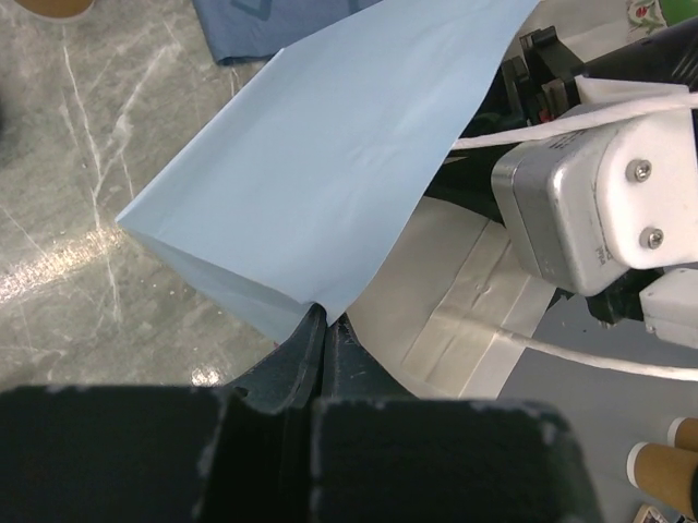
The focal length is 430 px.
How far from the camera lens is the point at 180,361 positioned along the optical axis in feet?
1.222

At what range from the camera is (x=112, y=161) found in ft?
1.177

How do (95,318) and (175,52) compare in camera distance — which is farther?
(175,52)

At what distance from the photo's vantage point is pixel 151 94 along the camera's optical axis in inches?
14.68

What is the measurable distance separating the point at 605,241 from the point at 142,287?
0.352m

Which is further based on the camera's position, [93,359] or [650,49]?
[93,359]

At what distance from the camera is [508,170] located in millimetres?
121

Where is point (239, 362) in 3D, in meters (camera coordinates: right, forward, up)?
(-0.099, 0.392, -0.090)

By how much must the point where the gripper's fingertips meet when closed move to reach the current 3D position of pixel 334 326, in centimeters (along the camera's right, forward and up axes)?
(0.2, -2.9, 0.0)

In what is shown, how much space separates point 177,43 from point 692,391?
811 millimetres

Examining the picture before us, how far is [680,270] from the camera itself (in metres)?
0.114

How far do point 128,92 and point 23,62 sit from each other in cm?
7.6

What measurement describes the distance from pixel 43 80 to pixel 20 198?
0.325 ft

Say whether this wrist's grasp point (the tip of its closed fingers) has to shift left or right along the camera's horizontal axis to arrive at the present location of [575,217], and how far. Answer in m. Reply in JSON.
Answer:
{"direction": "right", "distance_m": 0.063}

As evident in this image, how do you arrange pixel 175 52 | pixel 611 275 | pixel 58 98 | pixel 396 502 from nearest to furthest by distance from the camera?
pixel 396 502
pixel 611 275
pixel 58 98
pixel 175 52

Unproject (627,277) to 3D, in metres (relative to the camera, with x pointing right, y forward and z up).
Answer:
(0.079, 0.119, -0.004)

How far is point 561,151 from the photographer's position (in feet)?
0.354

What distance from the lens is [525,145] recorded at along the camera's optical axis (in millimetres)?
127

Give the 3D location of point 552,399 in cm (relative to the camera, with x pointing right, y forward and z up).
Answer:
(25.6, 52.9, -16.9)

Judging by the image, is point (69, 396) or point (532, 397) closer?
point (69, 396)

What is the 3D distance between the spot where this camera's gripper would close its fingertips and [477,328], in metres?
0.107

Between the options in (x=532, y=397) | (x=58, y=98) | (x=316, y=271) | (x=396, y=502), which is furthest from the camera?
(x=532, y=397)

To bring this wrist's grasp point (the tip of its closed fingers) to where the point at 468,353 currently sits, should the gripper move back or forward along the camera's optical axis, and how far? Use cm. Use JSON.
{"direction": "forward", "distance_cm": 7.1}

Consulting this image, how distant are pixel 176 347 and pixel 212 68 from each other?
25.7cm

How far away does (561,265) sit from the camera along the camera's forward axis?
11.7 centimetres

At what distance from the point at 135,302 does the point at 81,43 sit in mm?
223

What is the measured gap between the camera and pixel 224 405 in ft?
0.116
